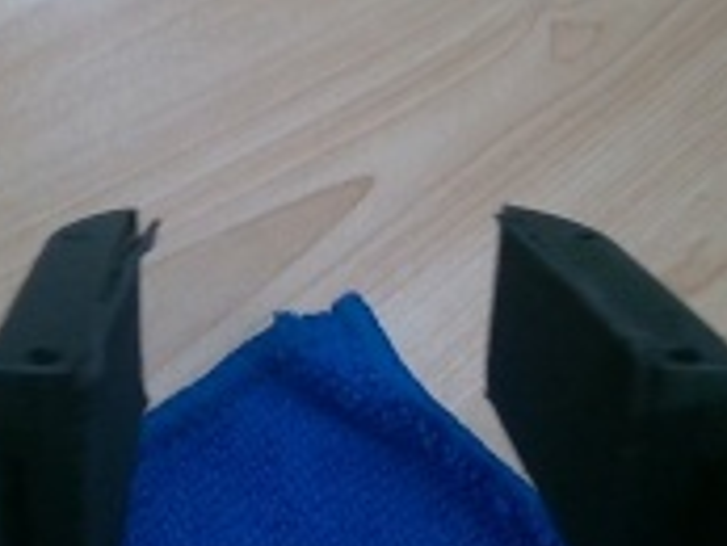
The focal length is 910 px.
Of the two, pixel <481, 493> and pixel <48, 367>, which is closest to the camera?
pixel <48, 367>
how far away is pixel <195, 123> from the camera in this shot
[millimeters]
179 millimetres
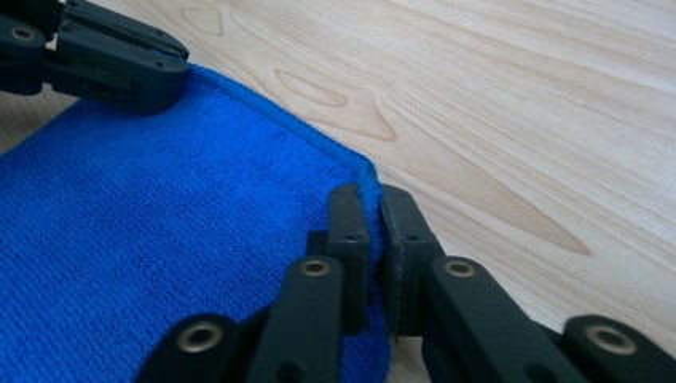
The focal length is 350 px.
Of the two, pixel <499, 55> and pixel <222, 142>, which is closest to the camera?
pixel <222, 142>
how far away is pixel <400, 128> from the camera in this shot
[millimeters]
131 millimetres
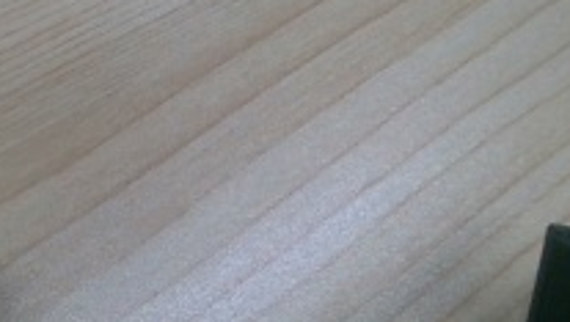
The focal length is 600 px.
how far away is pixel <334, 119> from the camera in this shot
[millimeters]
121 millimetres
